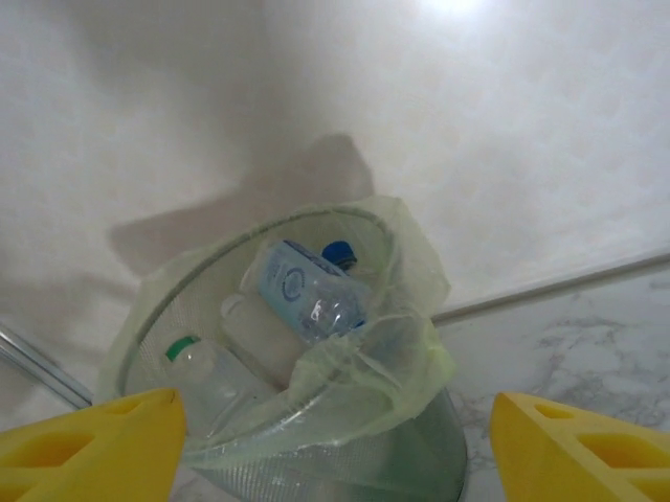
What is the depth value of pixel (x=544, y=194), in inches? 19.5 inches
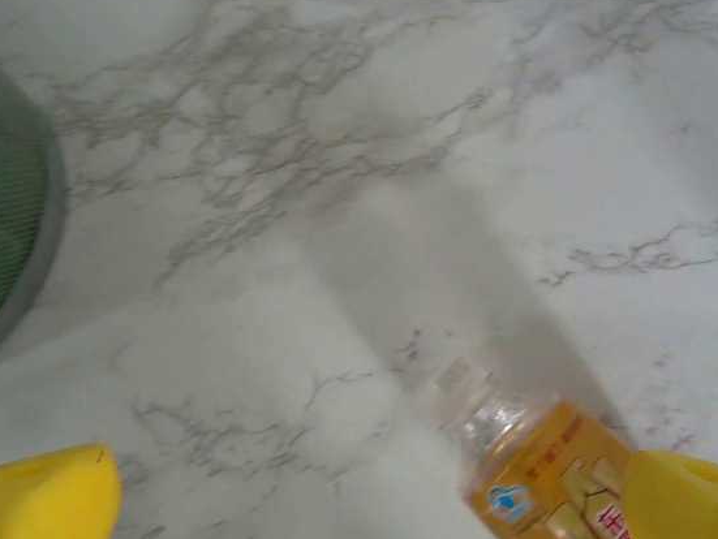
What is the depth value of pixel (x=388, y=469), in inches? 9.1 inches
